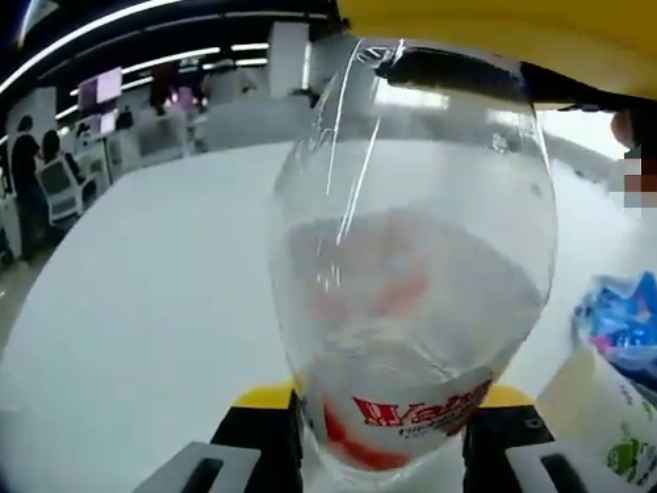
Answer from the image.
In terms of distance to the camera, between the white table at 149,337 and the surface at 235,287 the larger belongs to the surface at 235,287.
The z-distance from the camera to the surface at 176,328 is one hundred ninety millimetres.
The camera's distance to the surface at 150,350 comes out to one hundred sixty-eight millimetres.
